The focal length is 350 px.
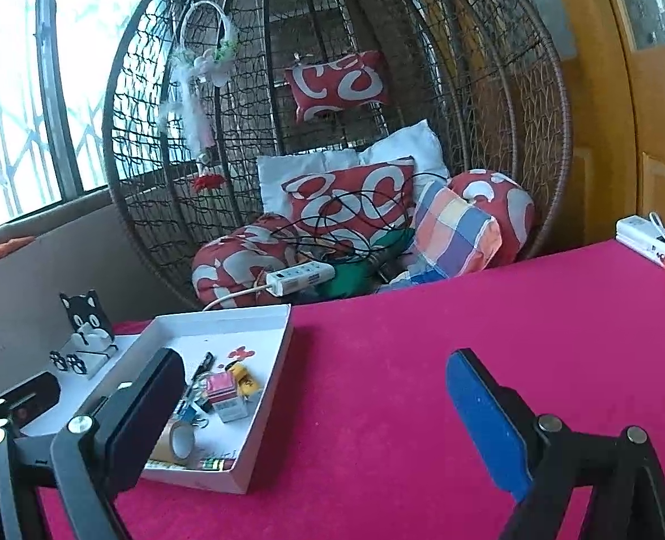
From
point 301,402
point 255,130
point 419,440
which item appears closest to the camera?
point 419,440

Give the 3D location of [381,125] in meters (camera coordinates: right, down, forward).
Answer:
(0.170, -0.483, 1.092)

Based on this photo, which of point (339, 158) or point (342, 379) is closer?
point (342, 379)

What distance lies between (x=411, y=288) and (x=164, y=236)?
540 millimetres

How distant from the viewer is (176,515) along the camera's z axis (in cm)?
24.2

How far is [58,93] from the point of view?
2.054 feet

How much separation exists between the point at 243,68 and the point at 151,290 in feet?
2.424

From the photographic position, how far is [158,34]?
0.619m

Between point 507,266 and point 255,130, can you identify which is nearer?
point 507,266

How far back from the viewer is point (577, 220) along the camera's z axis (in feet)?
2.244

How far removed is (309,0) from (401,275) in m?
0.829

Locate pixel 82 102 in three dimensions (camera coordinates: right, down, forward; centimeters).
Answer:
(-85.7, -57.1, 87.2)

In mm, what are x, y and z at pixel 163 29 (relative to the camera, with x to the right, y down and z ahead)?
(-404, -580, 622)

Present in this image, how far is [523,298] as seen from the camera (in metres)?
0.449

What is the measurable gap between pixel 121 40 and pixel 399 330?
784 millimetres

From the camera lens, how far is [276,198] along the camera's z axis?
0.994m

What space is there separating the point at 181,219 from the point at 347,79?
0.626 m

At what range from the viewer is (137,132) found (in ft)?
2.234

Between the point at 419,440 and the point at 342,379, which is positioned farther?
the point at 342,379

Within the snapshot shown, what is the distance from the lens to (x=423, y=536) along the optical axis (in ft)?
0.665

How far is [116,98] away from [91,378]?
56.6cm

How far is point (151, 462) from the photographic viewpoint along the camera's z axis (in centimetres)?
28.5

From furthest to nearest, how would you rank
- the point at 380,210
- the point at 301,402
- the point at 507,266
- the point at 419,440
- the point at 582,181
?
1. the point at 380,210
2. the point at 582,181
3. the point at 507,266
4. the point at 301,402
5. the point at 419,440
